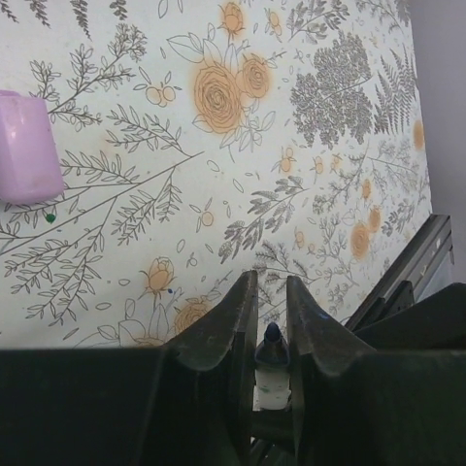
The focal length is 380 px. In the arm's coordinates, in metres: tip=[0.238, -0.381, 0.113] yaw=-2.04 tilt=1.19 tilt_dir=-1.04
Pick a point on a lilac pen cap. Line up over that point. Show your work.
Lilac pen cap: at (13, 120)
Spot straight below the gripper: (272, 282)
Error right in the picture ~ -0.067 m
Error up in the picture ~ 0.060 m
Picture right, in the arm's axes = (cos(yaw), sin(yaw)) = (cos(-2.04), sin(-2.04)) = (-0.452, -0.892)
Picture up, in the arm's axes = (-sin(yaw), cos(yaw)) = (0.892, -0.452)
Move = error right * picture right + error up * picture up = -0.067 * (-0.452, -0.892) + 0.060 * (0.892, -0.452) = (0.084, 0.033) m
New position = tip + move = (0.238, -0.381) + (0.084, 0.033) = (0.322, -0.348) m
Distance to move = sqrt(0.084**2 + 0.033**2) = 0.090 m
Lined up to begin with (within 0.02 m)? 0.090 >= 0.02, so no
